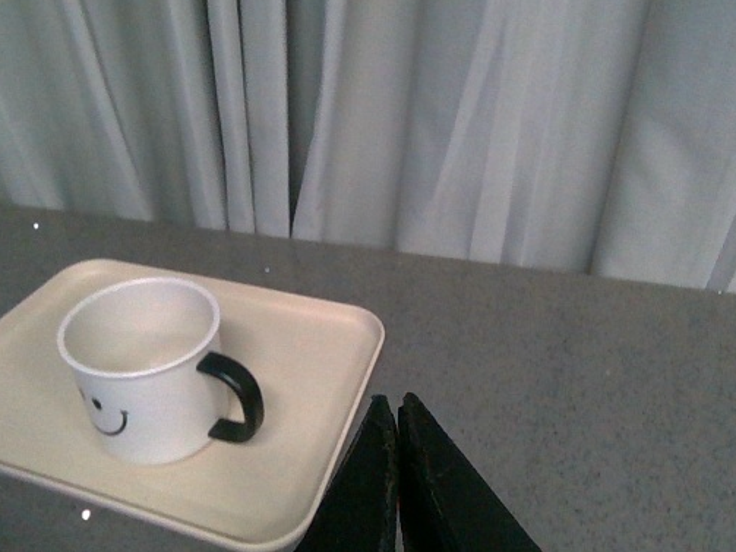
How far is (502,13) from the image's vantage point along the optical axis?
43.6cm

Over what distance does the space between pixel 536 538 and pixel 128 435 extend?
242 millimetres

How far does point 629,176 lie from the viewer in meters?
0.496

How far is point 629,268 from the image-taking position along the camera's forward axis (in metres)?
0.544

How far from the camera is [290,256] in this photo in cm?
58.0

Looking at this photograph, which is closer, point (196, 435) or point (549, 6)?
point (196, 435)

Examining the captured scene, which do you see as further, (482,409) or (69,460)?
(482,409)

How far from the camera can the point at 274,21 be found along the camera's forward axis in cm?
46.0

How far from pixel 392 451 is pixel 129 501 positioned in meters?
0.314

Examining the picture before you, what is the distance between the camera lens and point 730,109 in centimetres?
42.8

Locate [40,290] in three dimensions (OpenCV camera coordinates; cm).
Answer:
(-29.3, 1.3, 50.9)

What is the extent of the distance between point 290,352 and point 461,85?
25.5 centimetres

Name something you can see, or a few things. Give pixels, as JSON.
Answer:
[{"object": "mug", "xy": [145, 369]}]

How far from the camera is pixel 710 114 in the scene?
437 millimetres

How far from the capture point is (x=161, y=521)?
0.323 m

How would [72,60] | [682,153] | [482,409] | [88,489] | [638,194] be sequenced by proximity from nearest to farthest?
[88,489] → [482,409] → [682,153] → [638,194] → [72,60]

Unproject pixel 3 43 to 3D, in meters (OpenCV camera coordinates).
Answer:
(-0.356, -0.228, 0.555)

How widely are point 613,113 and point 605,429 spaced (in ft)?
0.845
